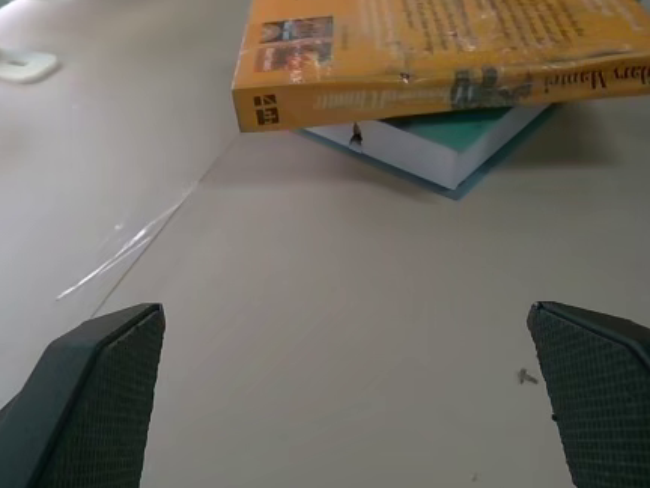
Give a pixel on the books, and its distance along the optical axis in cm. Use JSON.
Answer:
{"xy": [453, 39], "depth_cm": 33.4}

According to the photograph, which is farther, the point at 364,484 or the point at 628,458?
the point at 364,484

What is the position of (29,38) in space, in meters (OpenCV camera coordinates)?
(-0.271, -0.189, 0.538)

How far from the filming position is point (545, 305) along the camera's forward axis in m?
0.10

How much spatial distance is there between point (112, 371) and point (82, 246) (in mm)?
264

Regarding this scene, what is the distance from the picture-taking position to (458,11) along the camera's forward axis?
360 millimetres

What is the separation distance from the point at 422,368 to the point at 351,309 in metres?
0.04

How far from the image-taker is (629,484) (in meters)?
0.07

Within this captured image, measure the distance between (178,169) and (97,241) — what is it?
70 mm

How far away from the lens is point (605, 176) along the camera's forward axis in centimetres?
30.5

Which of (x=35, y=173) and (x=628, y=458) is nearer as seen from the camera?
(x=628, y=458)

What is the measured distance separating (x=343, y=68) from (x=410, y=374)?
0.17m

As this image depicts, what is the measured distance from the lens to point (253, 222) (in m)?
0.32

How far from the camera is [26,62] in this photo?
1.627 feet

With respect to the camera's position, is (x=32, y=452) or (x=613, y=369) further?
(x=613, y=369)

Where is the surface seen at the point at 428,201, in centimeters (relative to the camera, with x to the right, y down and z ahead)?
(5.3, -2.2, 31.2)

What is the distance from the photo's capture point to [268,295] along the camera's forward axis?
0.27m

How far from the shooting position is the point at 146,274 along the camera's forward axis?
29.4 centimetres
